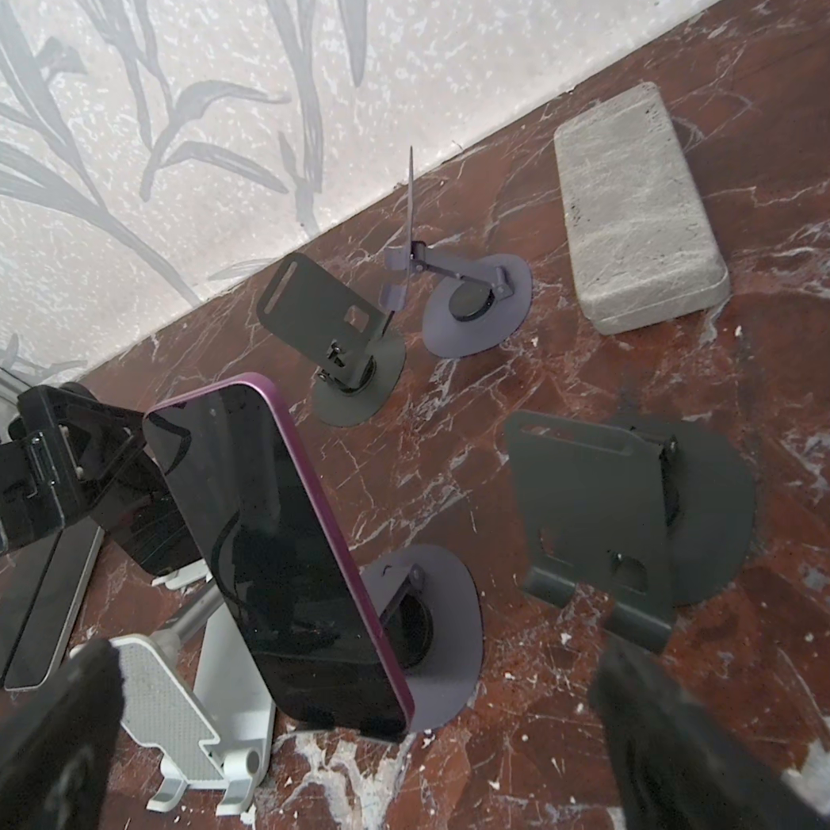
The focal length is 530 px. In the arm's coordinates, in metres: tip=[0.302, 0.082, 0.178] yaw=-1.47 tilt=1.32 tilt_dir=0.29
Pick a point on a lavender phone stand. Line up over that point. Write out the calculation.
Lavender phone stand: at (442, 620)
Where the gripper would land: (635, 807)
Offset right in the image: about -0.066 m
Offset up in the image: about 0.073 m
Image right, in the arm's axes = (cos(yaw), sin(yaw)) = (cos(-1.47), sin(-1.47)) = (0.101, -0.995)
Image up, in the arm's axes = (-sin(yaw), cos(yaw)) = (0.995, 0.101)
Move = offset right * image right + offset up * image up = -0.066 * (0.101, -0.995) + 0.073 * (0.995, 0.101) = (0.066, 0.073) m
Goal = tip + move = (0.302, 0.082) + (0.066, 0.073) = (0.368, 0.155) m
Length of the move = sqrt(0.066^2 + 0.073^2) = 0.098 m
Lined up before moving (within 0.02 m)? 0.098 >= 0.02, so no
